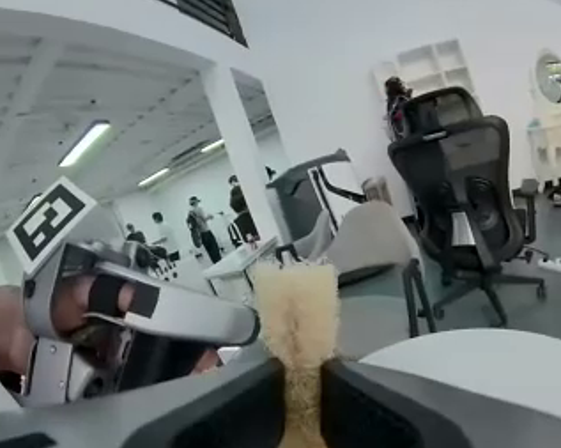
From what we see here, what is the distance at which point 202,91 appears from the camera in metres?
3.553

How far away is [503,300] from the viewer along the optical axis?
1147mm

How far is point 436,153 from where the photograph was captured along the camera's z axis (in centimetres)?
97.3

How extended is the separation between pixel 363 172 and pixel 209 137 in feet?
10.826

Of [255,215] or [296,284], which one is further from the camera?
[255,215]

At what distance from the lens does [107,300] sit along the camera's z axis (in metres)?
0.150

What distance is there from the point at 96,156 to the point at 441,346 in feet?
17.977

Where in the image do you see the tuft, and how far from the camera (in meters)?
[296, 307], 0.104 meters

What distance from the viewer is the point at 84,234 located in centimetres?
16.0

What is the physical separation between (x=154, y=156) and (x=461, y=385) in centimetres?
606.4

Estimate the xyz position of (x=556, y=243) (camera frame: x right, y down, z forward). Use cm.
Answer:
(194.1, 12.4, 131.7)

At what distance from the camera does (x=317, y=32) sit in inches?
111.74

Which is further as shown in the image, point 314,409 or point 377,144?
point 377,144

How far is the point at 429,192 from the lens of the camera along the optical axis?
3.668 ft

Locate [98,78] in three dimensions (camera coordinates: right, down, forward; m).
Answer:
(-1.853, -1.453, 2.267)

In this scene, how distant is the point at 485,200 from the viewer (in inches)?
37.34

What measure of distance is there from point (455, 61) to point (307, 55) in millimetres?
1727

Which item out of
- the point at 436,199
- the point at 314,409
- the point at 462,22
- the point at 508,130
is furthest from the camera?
the point at 462,22
